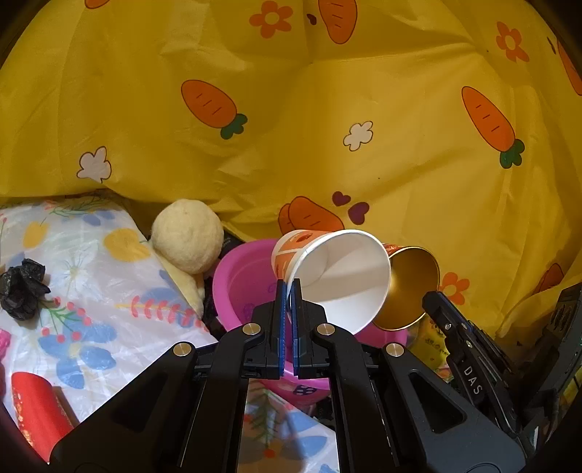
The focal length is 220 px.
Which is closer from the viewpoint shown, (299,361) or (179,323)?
(299,361)

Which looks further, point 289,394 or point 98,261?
point 98,261

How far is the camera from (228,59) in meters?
0.321

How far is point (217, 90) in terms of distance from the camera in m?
0.358

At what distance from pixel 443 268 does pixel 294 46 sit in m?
0.542

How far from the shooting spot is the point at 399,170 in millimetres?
358

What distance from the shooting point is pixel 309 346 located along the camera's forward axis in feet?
0.239

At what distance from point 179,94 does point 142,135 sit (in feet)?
0.357

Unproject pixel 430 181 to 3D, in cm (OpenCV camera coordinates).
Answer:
(26.1, -9.3, 33.7)

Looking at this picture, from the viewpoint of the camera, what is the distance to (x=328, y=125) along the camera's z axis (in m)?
0.419

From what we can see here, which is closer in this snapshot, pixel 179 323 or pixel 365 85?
pixel 179 323

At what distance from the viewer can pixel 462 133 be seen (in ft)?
0.901

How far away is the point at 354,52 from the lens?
0.333 meters

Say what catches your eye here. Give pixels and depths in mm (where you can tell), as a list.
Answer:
- flowered tablecloth [91,291]
- cream plush ball [187,235]: 348 mm
- orange-and-white paper cup [335,273]: 169 mm
- pink bucket [240,280]: 287 mm
- black crumpled bag [22,287]

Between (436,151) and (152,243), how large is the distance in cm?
54.6

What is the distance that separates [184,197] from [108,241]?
0.724 ft

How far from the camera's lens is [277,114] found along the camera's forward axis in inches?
18.15

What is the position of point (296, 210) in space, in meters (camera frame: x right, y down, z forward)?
(0.018, -0.047, 0.471)
